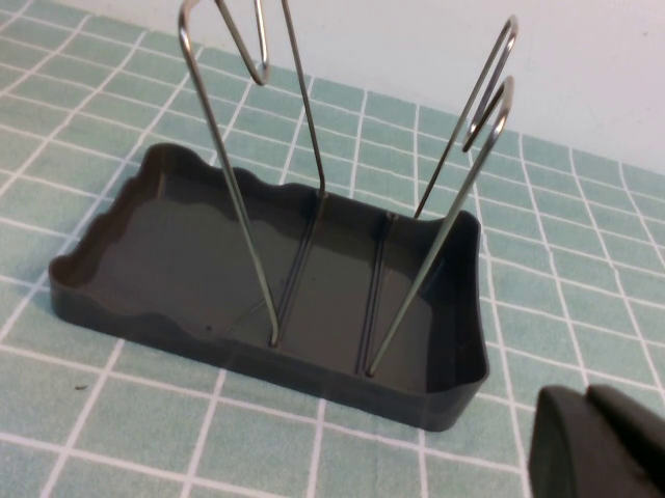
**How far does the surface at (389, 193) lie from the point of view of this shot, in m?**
around 0.522 meters

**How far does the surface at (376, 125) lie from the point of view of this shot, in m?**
around 0.614 meters

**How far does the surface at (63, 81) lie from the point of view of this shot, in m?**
around 0.521 meters

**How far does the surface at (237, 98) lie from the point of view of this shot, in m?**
around 0.580 meters

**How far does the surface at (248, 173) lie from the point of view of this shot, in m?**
around 0.452 meters

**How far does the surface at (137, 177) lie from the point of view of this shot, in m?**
around 0.428 meters

